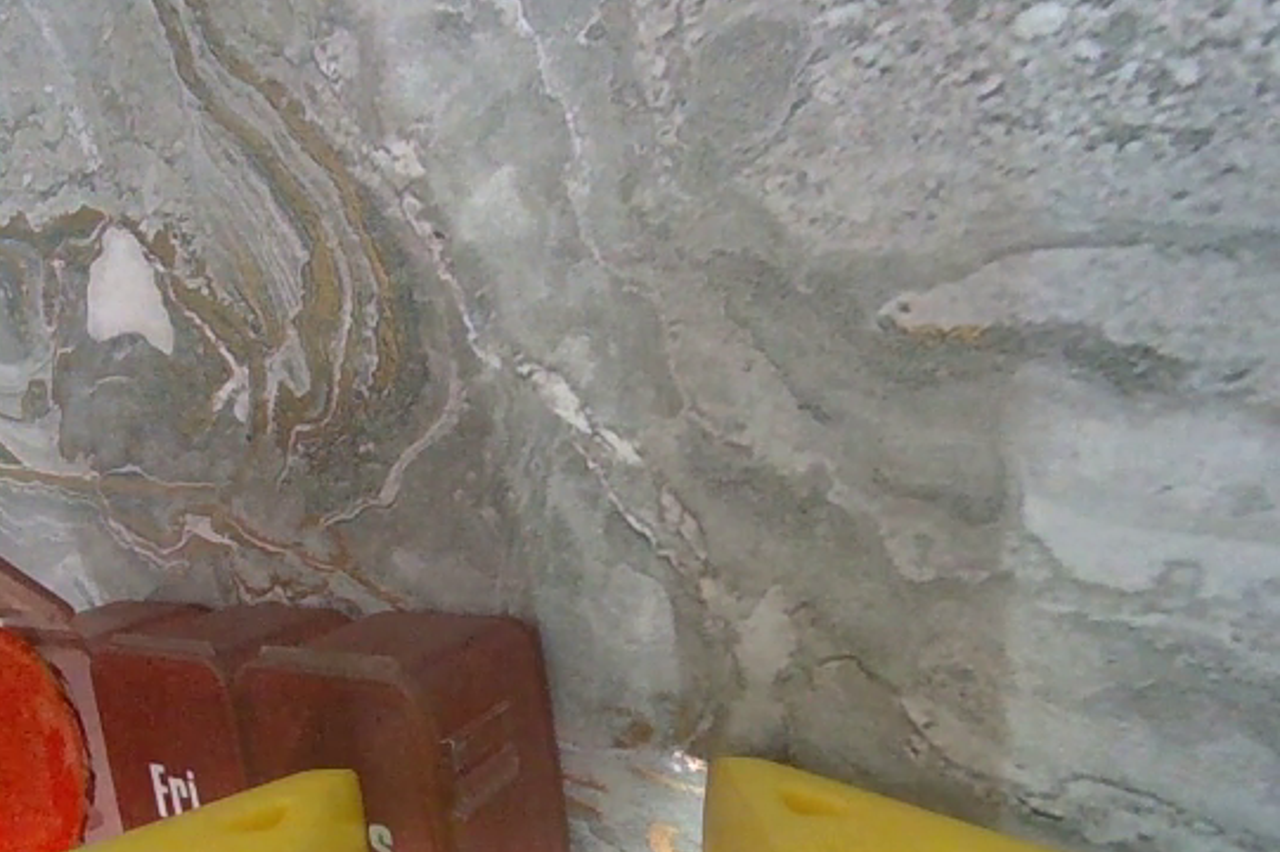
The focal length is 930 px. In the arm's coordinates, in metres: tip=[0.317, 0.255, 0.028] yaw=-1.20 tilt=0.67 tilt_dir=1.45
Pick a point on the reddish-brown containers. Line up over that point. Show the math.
Reddish-brown containers: pixel (393, 777)
Where the gripper would land: (600, 758)
Offset right in the picture ~ -0.011 m
Offset up in the picture ~ 0.004 m
Picture right, in the arm's axes = (cos(yaw), sin(yaw)) = (cos(-1.20), sin(-1.20)) = (0.362, -0.932)
Picture up, in the arm's axes = (-sin(yaw), cos(yaw)) = (0.932, 0.362)
Move = offset right * picture right + offset up * picture up = -0.011 * (0.362, -0.932) + 0.004 * (0.932, 0.362) = (0.000, 0.012) m
Goal = tip + move = (0.317, 0.255) + (0.000, 0.012) = (0.317, 0.267) m
Distance to move = sqrt(0.000**2 + 0.012**2) = 0.012 m
Lined up before moving (within 0.02 m)? 0.012 < 0.02, so yes
